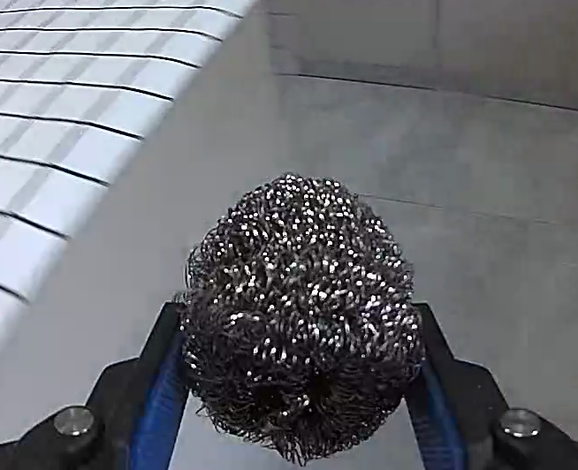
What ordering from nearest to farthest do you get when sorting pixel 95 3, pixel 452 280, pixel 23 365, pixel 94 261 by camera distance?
pixel 23 365 < pixel 94 261 < pixel 95 3 < pixel 452 280

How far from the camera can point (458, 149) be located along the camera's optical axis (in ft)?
5.07

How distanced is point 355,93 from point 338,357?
1.78 m

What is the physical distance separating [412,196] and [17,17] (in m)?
1.18

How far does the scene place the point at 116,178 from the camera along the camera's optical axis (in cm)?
28.3

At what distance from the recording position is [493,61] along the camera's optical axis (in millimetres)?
1582

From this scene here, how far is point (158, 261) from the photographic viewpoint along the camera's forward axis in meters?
0.40

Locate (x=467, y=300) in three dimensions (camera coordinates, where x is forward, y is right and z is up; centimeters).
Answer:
(120.7, 41.0, -15.8)

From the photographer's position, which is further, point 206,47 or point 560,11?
point 560,11

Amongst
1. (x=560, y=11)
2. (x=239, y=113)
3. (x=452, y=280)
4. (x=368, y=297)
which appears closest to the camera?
(x=368, y=297)

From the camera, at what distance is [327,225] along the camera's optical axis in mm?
108

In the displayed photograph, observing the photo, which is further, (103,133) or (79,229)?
(103,133)

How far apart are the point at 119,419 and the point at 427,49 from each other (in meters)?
1.74

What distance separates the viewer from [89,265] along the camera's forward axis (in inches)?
11.22

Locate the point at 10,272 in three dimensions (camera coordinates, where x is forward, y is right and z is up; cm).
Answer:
(23.0, -13.0, -2.0)

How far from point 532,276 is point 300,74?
1098 millimetres

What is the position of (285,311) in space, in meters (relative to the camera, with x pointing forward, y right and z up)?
(0.093, -0.001, -0.013)

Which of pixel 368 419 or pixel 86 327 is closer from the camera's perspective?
pixel 368 419

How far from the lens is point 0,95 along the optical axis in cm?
33.7

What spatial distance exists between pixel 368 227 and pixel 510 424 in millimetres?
49

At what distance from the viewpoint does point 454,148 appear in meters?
1.55

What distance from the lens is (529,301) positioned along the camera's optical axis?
1.18 meters

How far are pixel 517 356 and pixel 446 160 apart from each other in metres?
0.65
